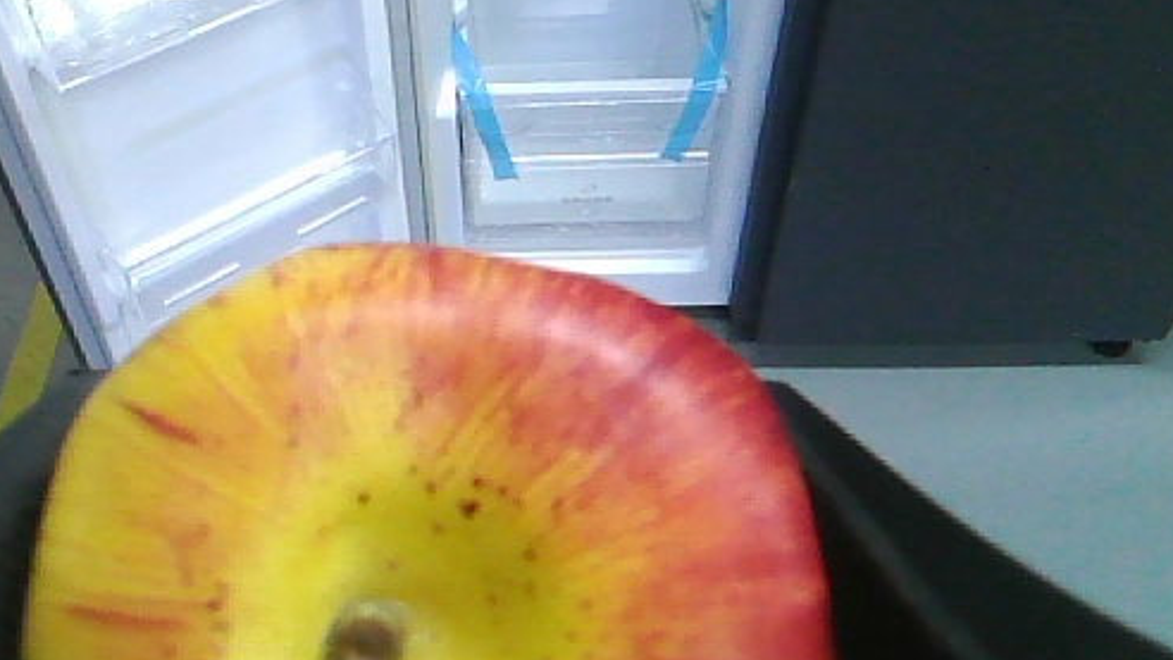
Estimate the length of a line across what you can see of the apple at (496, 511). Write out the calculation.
True span: about 5.9 cm
Endpoints: (46, 511), (809, 511)
Span in the image = 809 - 46 = 763 px
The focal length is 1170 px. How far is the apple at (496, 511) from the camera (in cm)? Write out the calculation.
Depth = focal length * true span / span in the image = 1170 * 5.9 / 763 = 9.0 cm
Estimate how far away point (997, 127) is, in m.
1.167
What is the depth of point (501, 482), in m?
0.091
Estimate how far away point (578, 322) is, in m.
0.097
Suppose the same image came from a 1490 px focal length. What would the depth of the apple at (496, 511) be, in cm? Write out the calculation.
Depth = focal length * true span / span in the image = 1490 * 5.9 / 763 = 11.5 cm
